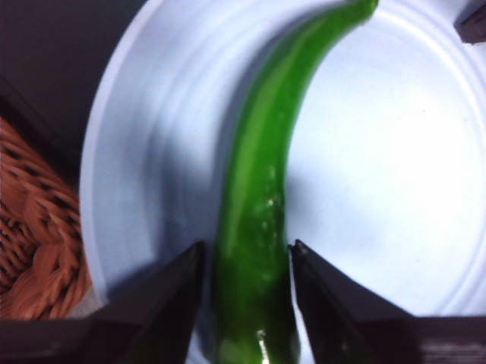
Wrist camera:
Is the blue plate at (152,98) on the left or right of the gripper as seen in the photo?
From the hand's current position, the blue plate at (152,98) is to the left.
How do I reposition the tool tip sideways and up or down so it's aimed at the pepper at (255,205)? In cm, please.
To aim the arm at the pepper at (255,205), jog it 0.2 cm right and 2.5 cm up.
How far ahead of your fingertips is the blue plate at (152,98), counting only the way the gripper faces? In cm, please.
Along the gripper's pointing direction, the blue plate at (152,98) lies ahead of the fingertips by 0.6 cm.
How far do you have to raise or lower the gripper, in its own frame, to point straight at the blue plate at (152,98)? In cm, please.
In the wrist view, the vertical jog that puts the tool tip in line with the blue plate at (152,98) is 5.7 cm up.
In this picture, how far from the camera is the pepper at (255,205)? In cm, please.
From the viewpoint of this photo, the pepper at (255,205) is 11.2 cm away.
